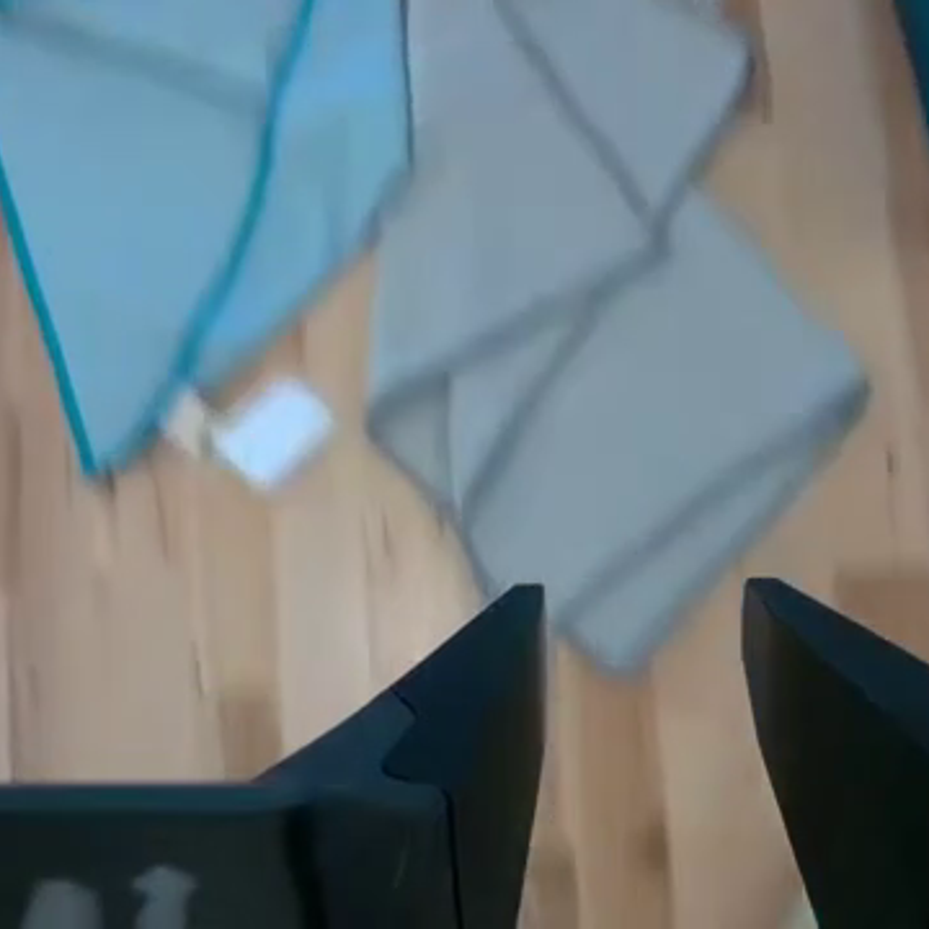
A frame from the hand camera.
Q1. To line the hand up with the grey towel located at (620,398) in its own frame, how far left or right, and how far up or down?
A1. Right by 0.017 m, down by 0.048 m

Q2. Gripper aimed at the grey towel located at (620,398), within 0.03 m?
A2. No

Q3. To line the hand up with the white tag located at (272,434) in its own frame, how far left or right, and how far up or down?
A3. Left by 0.152 m, down by 0.065 m

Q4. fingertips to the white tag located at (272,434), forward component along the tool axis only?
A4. ~0.289 m

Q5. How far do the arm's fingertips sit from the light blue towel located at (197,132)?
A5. ~0.420 m

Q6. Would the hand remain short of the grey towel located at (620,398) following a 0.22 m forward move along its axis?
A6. Yes

